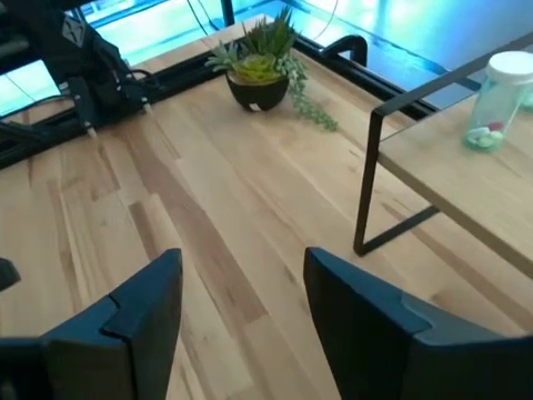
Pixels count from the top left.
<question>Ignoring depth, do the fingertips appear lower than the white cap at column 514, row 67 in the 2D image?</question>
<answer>Yes</answer>
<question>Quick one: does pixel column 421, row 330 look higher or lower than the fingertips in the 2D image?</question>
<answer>Lower</answer>
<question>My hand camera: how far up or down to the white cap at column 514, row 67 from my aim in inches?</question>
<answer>Up by 2.2 inches</answer>
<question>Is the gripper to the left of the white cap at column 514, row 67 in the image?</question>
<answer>Yes</answer>
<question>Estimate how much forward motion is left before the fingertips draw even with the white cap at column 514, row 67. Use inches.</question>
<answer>Around 5.1 inches</answer>
